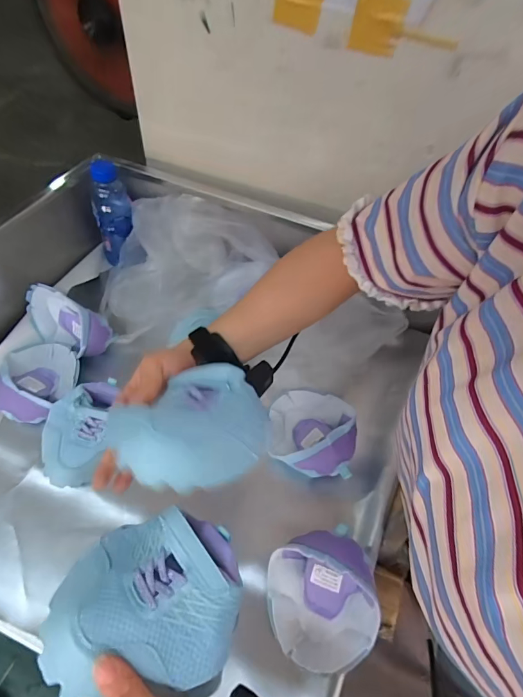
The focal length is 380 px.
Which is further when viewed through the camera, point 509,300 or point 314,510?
point 314,510

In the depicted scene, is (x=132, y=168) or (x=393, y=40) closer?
(x=393, y=40)

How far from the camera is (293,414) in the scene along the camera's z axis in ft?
2.001

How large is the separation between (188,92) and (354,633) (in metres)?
0.811

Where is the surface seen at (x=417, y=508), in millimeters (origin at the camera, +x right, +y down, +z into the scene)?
(116, 119, 284)

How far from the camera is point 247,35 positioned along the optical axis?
0.529 m

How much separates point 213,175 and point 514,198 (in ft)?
1.839

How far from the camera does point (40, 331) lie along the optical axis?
646 mm

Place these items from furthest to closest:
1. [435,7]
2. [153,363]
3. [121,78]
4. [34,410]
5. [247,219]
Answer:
1. [121,78]
2. [247,219]
3. [34,410]
4. [435,7]
5. [153,363]

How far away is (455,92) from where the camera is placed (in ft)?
1.586

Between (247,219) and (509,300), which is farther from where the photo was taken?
(247,219)

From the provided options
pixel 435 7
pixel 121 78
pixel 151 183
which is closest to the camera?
pixel 435 7

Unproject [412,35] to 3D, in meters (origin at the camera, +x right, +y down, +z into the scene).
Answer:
(0.176, -0.365, 0.456)

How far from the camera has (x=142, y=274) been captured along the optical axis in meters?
0.671

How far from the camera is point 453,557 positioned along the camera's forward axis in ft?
0.784

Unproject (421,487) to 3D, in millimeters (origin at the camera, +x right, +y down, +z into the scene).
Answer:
(117, 103, 281)

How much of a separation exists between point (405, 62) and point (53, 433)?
2.182 ft

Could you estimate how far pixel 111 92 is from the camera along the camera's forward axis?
1177mm

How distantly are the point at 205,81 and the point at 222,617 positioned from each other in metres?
0.728

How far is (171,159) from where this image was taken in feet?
2.299

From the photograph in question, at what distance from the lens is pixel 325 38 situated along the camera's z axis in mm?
491

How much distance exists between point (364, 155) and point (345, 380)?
1.113ft

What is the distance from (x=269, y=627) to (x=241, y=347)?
343mm
